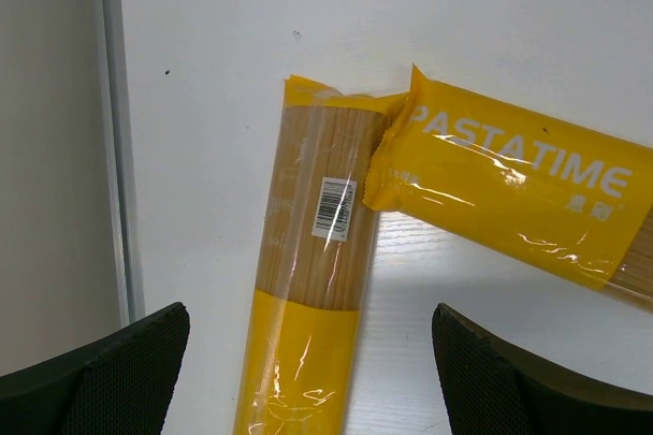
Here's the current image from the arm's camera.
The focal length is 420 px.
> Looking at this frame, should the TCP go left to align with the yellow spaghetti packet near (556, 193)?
no
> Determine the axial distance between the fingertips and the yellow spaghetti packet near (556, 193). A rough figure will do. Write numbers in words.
ninety-nine millimetres
